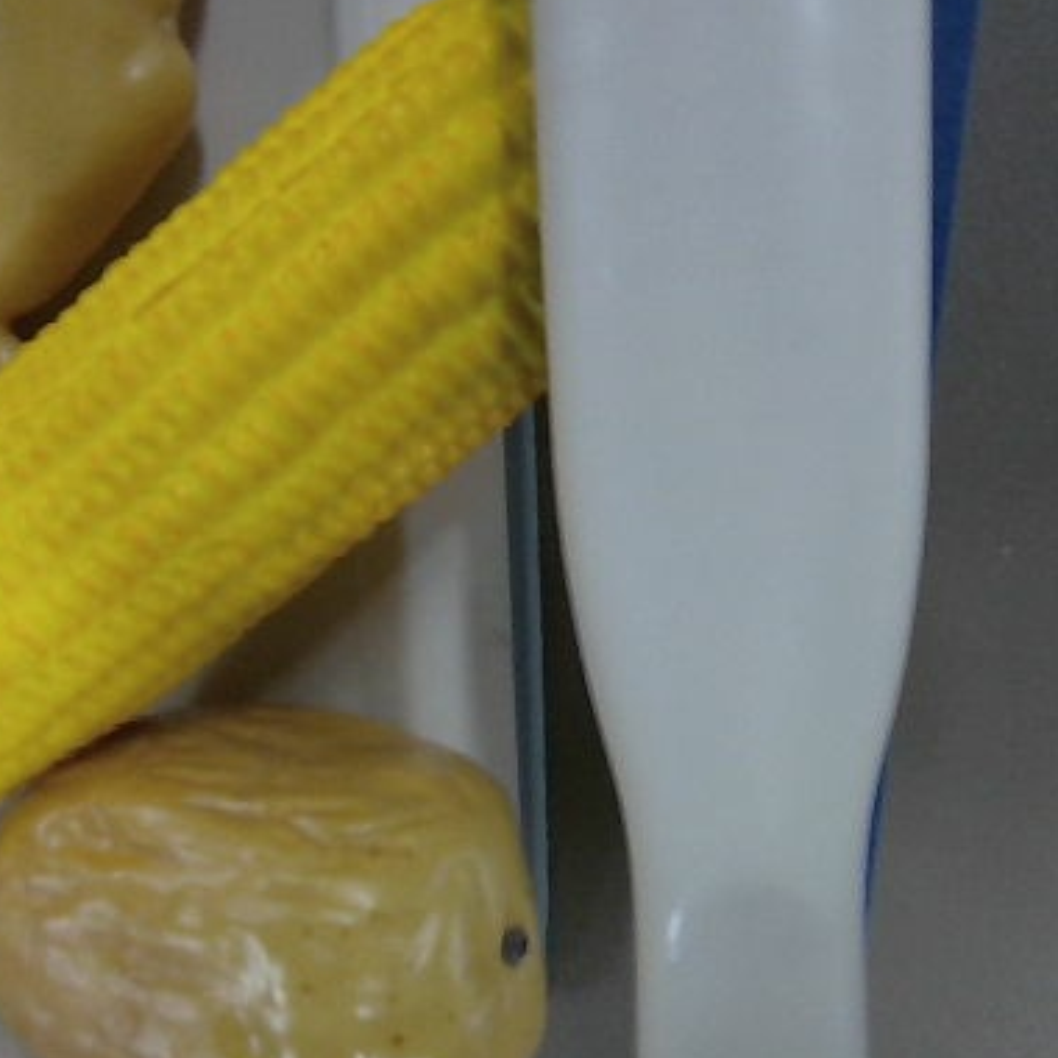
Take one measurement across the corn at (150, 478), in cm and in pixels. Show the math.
Actual span ≈ 4.9 cm
Edge pixels: (31, 340), (268, 614)
Apparent span = sqrt((268 - 31)^2 + (614 - 340)^2) = 362 px
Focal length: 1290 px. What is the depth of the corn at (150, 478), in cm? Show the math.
Distance = focal length * actual span / apparent span = 1290 * 4.9 / 362 = 17.5 cm
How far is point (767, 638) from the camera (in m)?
0.110
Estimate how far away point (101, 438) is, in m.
0.169
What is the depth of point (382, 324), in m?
0.163
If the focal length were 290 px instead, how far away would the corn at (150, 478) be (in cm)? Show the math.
Distance = focal length * actual span / apparent span = 290 * 4.9 / 362 = 3.9 cm
